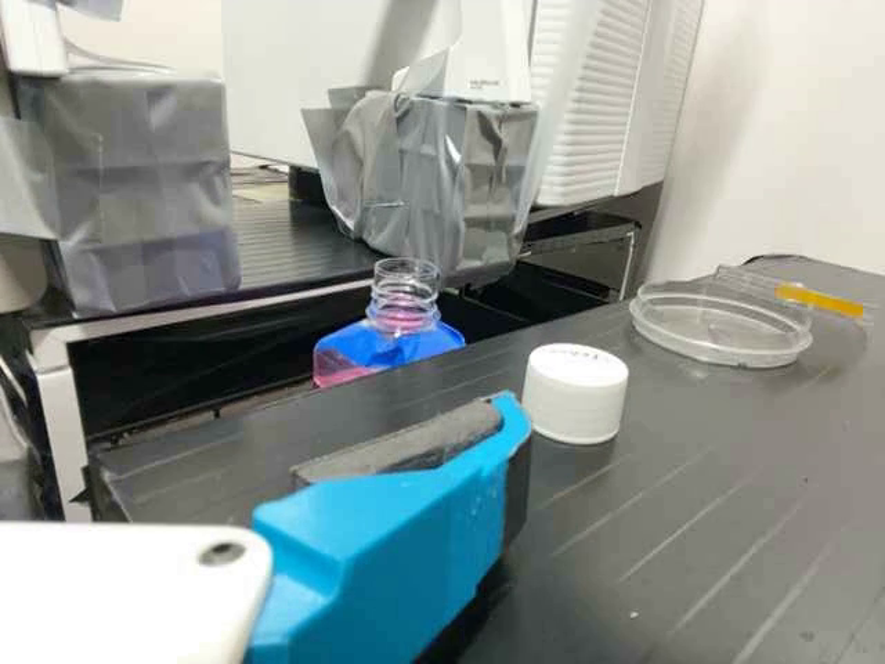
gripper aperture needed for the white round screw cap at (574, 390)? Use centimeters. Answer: 3.9 cm.
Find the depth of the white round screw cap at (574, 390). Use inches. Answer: 8.8 in.
